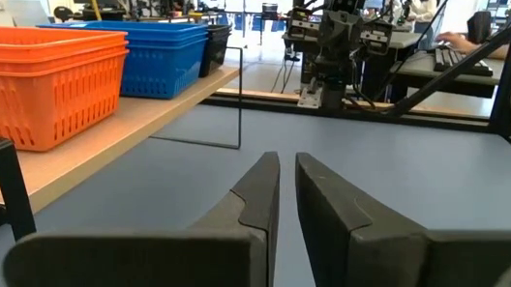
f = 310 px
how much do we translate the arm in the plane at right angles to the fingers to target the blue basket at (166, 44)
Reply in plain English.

That's 0.100 metres left and 0.017 metres up.

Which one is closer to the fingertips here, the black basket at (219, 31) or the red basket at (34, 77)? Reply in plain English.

It would be the red basket.

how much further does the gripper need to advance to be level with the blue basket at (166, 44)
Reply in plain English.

Something like 0.212 metres.

